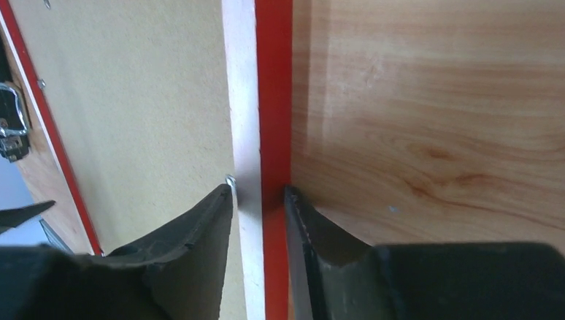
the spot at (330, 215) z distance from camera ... 0.14 m
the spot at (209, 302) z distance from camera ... 0.11 m
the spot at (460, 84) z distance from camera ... 0.09 m
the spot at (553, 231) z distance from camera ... 0.09 m
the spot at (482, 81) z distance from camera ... 0.09 m
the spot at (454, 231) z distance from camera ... 0.11 m
